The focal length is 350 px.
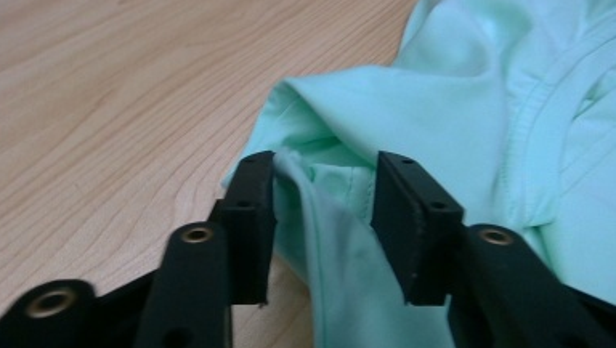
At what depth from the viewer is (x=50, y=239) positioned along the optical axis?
0.127m

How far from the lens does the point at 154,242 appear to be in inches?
4.99

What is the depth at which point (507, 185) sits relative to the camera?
13.0cm

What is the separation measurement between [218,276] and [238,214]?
18 mm

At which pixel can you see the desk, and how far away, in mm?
(101, 76), 173 mm

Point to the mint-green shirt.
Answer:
[470, 124]

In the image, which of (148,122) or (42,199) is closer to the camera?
(42,199)

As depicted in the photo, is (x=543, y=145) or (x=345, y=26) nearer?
(x=543, y=145)

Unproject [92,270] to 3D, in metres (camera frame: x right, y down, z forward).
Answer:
(-0.077, 0.035, 0.121)

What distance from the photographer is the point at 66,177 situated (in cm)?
14.1

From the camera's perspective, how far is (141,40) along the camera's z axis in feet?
0.613

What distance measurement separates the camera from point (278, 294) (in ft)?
0.371

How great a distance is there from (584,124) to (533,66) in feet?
0.123

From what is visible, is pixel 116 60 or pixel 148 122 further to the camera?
pixel 116 60

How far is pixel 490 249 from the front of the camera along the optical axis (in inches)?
2.68

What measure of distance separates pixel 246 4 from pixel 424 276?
18.6cm

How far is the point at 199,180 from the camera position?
0.463 ft

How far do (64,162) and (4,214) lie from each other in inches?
1.14

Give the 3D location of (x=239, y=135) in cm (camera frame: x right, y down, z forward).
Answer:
(-3.0, -1.7, 15.3)
